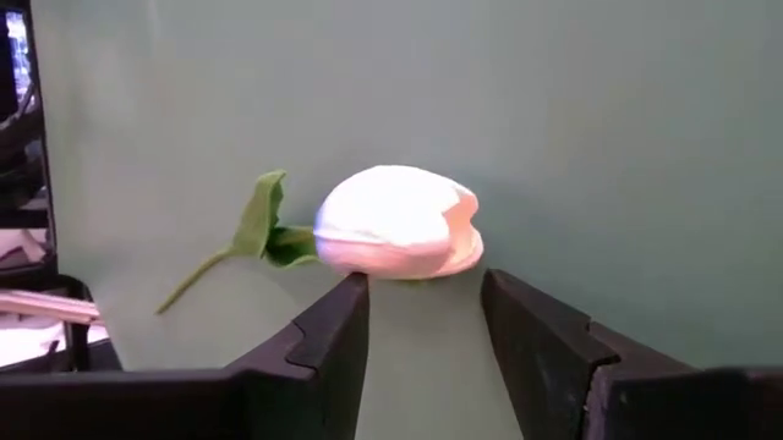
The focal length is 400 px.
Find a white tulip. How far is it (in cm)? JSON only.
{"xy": [398, 223], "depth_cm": 9.8}
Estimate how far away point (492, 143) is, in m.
0.105
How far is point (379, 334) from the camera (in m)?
0.146
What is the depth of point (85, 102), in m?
0.385
